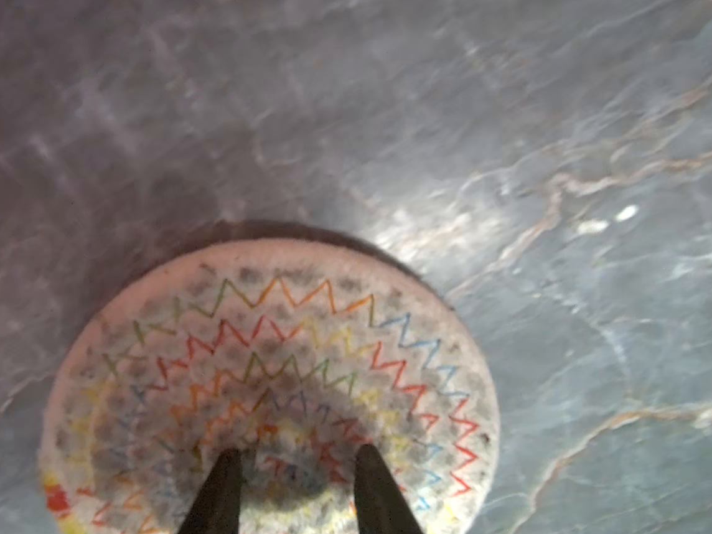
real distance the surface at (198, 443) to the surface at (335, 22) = 8.4 cm.
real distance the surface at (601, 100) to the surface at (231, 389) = 9.4 cm.
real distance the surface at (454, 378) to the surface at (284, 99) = 6.6 cm.
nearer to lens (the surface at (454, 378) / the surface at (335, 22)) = The surface at (335, 22).
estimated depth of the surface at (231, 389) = 8.8 cm.
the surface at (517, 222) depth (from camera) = 9.7 cm.
